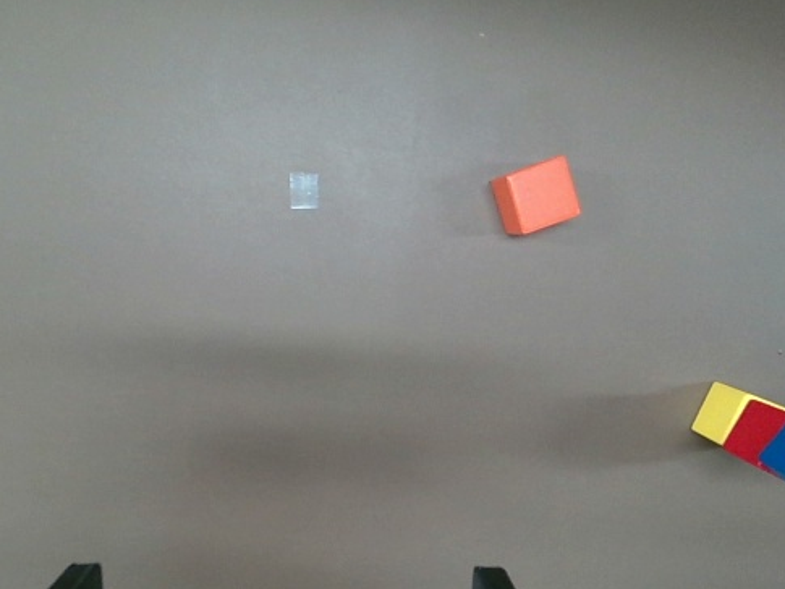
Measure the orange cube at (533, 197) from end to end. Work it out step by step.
Actual span ≈ 5.9 cm
Endpoints: (499, 209), (573, 185)
Span in pixels = √((573 - 499)² + (209 - 185)²) = 78 px
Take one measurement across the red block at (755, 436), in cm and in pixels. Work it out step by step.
Actual span ≈ 4.7 cm
Endpoints: (746, 460), (767, 405)
Span in pixels = √((767 - 746)² + (460 - 405)²) = 59 px
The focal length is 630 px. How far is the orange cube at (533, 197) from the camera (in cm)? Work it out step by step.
Depth = focal length × actual span / span in pixels = 630 × 5.9 / 78 = 47.7 cm
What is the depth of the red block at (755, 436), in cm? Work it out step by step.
Depth = focal length × actual span / span in pixels = 630 × 4.7 / 59 = 50.2 cm
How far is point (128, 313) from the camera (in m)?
0.553
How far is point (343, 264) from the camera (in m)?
0.547
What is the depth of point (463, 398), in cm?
57.0
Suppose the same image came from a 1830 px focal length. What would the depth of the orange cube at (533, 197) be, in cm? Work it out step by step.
Depth = focal length × actual span / span in pixels = 1830 × 5.9 / 78 = 138.4 cm
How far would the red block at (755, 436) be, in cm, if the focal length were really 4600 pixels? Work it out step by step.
Depth = focal length × actual span / span in pixels = 4600 × 4.7 / 59 = 366.4 cm
